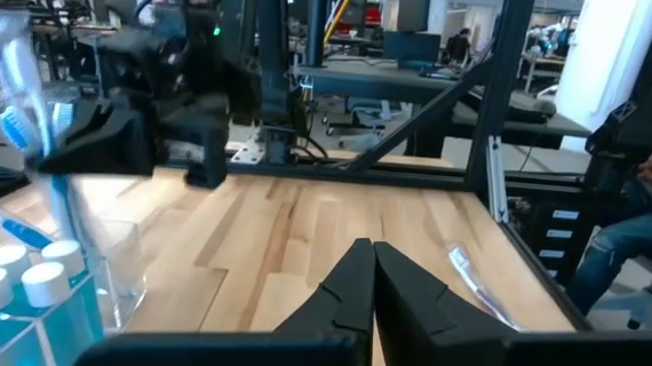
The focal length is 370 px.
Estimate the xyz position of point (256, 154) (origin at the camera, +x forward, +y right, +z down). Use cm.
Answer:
(69.9, -12.9, -5.2)

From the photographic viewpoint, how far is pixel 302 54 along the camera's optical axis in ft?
3.47

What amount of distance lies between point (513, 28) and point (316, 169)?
38.5 cm

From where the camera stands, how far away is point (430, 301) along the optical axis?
6.8cm

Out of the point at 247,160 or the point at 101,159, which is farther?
the point at 247,160

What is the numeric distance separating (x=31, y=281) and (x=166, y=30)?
225 millimetres

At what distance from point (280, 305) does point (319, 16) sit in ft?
2.79

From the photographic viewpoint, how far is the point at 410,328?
0.222 feet

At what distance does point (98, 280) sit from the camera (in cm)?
29.9

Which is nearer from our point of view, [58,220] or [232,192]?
[58,220]

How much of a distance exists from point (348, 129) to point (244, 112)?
333.9cm

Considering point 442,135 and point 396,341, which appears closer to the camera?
point 396,341

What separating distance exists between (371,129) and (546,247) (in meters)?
3.07

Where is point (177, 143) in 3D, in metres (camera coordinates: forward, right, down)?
(0.318, -0.125, -0.033)

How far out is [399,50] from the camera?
117.8 centimetres

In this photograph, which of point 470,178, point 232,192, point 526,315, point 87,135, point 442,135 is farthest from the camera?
point 442,135

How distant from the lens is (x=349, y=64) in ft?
3.74

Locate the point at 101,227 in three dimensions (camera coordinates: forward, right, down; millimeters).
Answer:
(336, -202, 40)

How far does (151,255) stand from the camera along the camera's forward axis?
1.407 feet

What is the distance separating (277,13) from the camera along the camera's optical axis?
54.9 centimetres

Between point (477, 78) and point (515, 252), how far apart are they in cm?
28.1

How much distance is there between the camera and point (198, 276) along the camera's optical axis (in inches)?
15.77

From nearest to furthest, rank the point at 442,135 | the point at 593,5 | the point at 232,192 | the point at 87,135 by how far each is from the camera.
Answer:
the point at 87,135 → the point at 232,192 → the point at 442,135 → the point at 593,5
